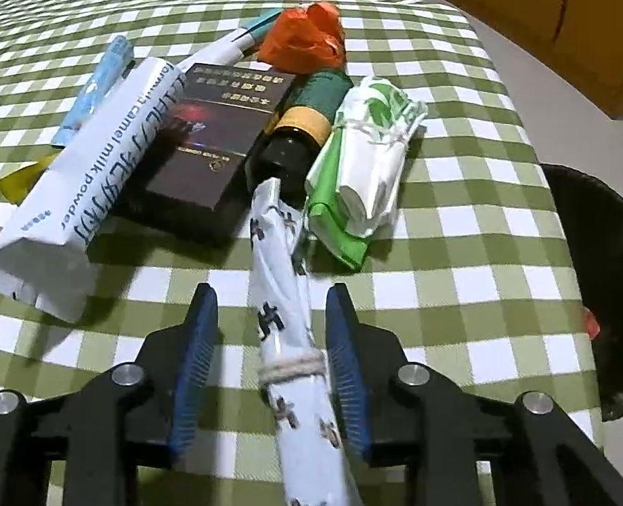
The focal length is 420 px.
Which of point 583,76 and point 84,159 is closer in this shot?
point 84,159

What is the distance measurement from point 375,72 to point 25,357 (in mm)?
217

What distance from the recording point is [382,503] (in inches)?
4.08

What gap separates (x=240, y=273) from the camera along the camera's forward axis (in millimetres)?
147

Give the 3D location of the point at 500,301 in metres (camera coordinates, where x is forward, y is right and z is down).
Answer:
(0.133, 0.065, 0.018)

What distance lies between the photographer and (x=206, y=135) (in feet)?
0.52

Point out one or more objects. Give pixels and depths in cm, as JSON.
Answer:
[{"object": "white milk-powder pouch", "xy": [89, 169], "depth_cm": 12.4}, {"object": "rolled white printed wrapper", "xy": [299, 366], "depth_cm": 10.4}]

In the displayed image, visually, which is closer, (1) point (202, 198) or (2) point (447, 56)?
(1) point (202, 198)

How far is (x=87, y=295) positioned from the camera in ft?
0.45

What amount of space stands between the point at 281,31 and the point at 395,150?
91 millimetres

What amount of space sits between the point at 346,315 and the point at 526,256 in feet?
0.27

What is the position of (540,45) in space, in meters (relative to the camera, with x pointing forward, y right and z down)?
(1.269, 0.893, -0.742)

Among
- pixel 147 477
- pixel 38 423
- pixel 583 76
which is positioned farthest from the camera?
pixel 583 76

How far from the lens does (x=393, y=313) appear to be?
0.440 ft

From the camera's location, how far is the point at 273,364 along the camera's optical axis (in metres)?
0.10

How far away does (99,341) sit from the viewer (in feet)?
0.43

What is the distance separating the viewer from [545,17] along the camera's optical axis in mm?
1183

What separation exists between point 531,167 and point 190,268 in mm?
151
